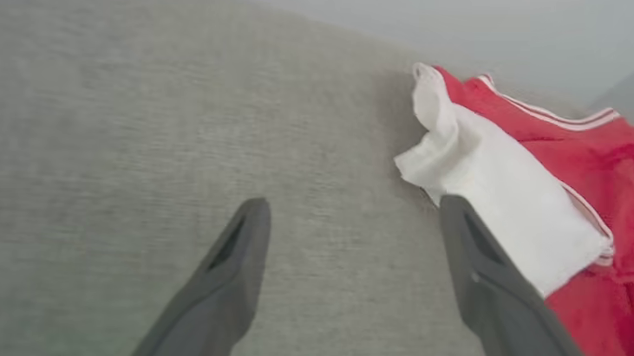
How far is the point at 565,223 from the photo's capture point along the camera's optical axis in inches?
8.08

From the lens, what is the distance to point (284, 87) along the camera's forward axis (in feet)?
0.820

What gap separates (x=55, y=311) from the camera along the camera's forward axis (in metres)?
0.166

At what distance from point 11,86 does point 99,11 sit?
64 millimetres

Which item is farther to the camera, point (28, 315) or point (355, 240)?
point (355, 240)

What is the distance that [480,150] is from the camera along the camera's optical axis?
0.694 feet

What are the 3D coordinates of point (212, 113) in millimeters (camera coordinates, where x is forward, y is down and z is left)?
(224, -34, 54)

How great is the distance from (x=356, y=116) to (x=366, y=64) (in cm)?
5.0

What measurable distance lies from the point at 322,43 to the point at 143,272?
6.96 inches

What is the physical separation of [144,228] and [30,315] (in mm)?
47

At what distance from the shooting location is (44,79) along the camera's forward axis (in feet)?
0.671

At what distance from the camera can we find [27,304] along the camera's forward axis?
16.4 cm

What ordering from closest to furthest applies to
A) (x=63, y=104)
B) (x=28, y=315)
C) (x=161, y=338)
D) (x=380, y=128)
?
(x=161, y=338)
(x=28, y=315)
(x=63, y=104)
(x=380, y=128)

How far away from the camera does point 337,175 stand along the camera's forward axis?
0.232m

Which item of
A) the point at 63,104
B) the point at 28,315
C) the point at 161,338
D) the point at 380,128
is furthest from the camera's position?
the point at 380,128

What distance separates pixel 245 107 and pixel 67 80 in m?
0.083

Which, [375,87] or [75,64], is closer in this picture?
[75,64]

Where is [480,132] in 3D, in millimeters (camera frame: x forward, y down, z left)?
(216, -24, -85)

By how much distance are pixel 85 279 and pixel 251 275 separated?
0.346ft

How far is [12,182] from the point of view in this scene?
18.0 centimetres

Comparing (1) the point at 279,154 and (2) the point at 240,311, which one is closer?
(2) the point at 240,311

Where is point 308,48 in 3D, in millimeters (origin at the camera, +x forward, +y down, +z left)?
(274, -85, 6)

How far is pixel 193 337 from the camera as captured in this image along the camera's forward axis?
7.9cm
